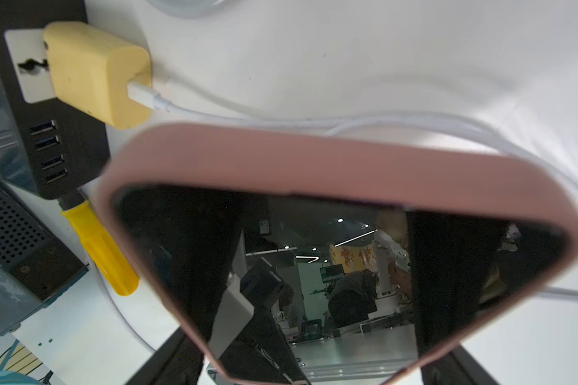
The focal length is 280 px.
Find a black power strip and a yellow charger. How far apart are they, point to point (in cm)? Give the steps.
Black power strip: pixel (79, 153), depth ~ 18.5 cm
Yellow charger: pixel (92, 73), depth ~ 14.1 cm
Difference in the image plane ~ 5.6 cm
Depth difference = 18.5 - 14.1 = 4.4 cm
Distance = sqrt(difference in the image plane**2 + depth difference**2) = sqrt(5.6**2 + 4.4**2) = 7.1 cm
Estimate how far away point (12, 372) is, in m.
0.551
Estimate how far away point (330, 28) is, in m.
0.122
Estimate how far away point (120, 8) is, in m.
0.152
